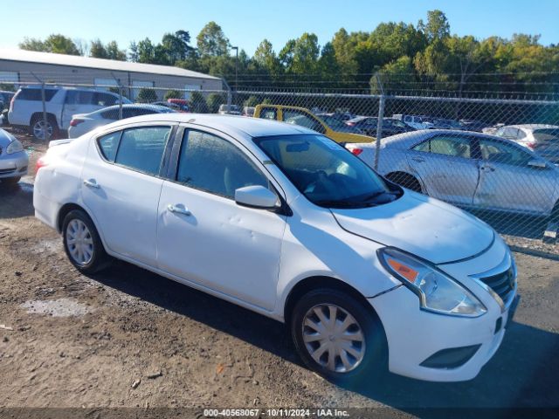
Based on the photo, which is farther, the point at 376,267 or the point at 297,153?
the point at 297,153

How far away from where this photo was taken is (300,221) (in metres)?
3.07

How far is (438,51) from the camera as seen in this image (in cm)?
5766

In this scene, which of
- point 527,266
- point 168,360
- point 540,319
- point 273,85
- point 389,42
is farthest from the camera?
point 389,42

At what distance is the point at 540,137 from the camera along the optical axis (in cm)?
1294

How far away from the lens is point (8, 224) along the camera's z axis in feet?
20.2

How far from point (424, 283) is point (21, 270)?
3.98 m

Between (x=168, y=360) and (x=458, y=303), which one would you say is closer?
(x=458, y=303)

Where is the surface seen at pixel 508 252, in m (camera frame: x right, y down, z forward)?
(1.67, 0.32, 3.39)

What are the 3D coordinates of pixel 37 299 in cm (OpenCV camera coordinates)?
(-211, 79, 406)

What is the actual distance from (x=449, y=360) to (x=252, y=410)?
1.19m

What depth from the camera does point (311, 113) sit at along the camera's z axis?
1070 cm

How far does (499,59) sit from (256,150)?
7053 centimetres

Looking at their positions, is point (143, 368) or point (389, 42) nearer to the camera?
point (143, 368)

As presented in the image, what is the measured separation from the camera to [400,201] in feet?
12.0

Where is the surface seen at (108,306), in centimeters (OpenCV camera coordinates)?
(-146, 83, 397)

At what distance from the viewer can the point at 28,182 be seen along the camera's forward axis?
887 centimetres

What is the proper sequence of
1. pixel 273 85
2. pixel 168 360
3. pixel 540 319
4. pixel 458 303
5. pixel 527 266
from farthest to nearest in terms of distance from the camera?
1. pixel 273 85
2. pixel 527 266
3. pixel 540 319
4. pixel 168 360
5. pixel 458 303

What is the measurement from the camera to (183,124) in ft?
12.7

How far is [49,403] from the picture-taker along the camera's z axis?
108 inches

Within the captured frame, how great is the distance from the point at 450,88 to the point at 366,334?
47.2 meters

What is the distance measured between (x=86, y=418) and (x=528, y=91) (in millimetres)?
55615

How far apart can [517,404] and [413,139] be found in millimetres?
5390
